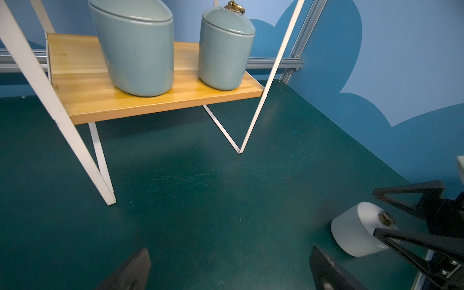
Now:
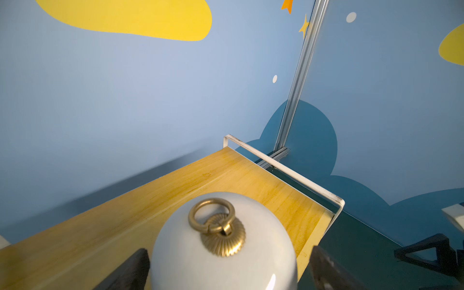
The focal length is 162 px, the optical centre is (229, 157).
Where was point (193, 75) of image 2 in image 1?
out of view
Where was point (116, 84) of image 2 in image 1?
out of view
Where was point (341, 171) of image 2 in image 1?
[353, 88]
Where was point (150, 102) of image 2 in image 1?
out of view
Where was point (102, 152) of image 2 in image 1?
out of view
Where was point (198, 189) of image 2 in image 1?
out of view
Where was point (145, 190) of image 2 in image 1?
out of view
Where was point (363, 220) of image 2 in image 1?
[357, 144]
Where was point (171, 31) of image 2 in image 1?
out of view
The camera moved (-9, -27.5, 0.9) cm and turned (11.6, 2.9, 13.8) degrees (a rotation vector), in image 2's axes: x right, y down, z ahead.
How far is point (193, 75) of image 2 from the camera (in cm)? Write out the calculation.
In image 1: out of view, so can't triangulate
Depth by eye ≈ 36.4 cm
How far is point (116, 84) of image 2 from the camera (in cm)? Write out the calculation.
In image 1: out of view, so can't triangulate
Depth by eye ≈ 27.3 cm
